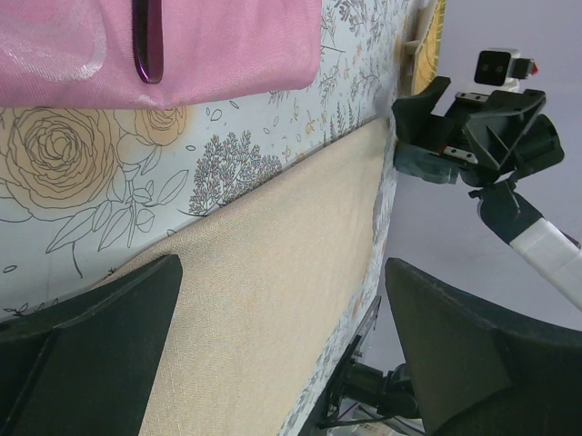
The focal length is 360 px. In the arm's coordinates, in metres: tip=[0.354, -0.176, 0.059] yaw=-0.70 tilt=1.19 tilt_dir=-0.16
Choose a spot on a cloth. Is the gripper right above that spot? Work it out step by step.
Cloth: pixel (275, 263)
Where the gripper would land: (200, 245)
Error right in the image ≈ 0.080 m
Error up in the image ≈ -0.049 m
Image right, in the arm's axes = (cos(yaw), sin(yaw)) = (cos(-0.70), sin(-0.70)) = (0.765, -0.644)
Image up, in the arm's axes = (-sin(yaw), cos(yaw)) = (0.644, 0.765)
Move = error right × image right + error up × image up = 0.080 × (0.765, -0.644) + (-0.049) × (0.644, 0.765) = (0.030, -0.089) m
Target = tip + move = (0.354, -0.176) + (0.030, -0.089) = (0.384, -0.265) m
Distance to move = √(0.030² + (-0.089)²) = 0.094 m
Lined up (within 0.02 m)? 0.094 ≥ 0.02, so no
